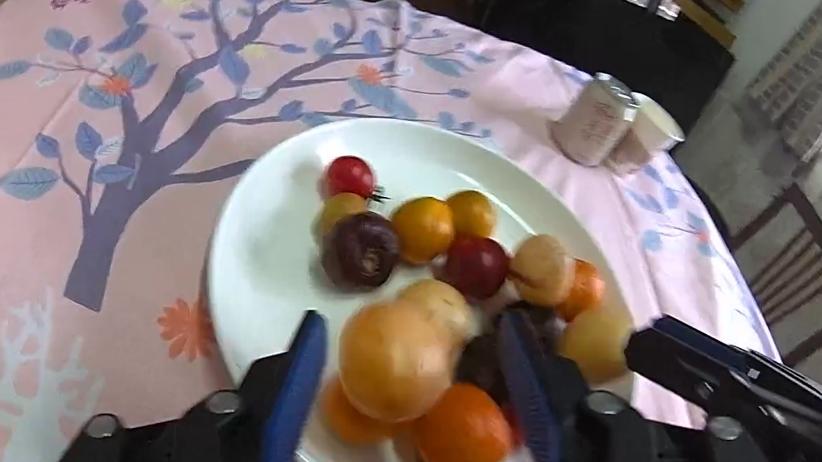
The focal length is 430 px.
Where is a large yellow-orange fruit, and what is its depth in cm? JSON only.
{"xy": [393, 355], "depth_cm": 13.0}
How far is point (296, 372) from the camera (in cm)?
8.6
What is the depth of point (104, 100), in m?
0.243
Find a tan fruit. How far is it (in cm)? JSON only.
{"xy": [540, 271], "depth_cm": 21.1}
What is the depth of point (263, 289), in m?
0.200
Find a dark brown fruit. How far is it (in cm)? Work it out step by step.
Pixel: (362, 243)
Edges: (322, 251), (399, 251)
Size in the image = 399 - 322 = 77 px
Real size ≈ 3.9 cm
Depth = focal length * real size / size in the image = 430 * 3.9 / 77 = 21.8 cm
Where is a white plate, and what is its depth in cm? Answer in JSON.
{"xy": [262, 280], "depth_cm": 20.2}
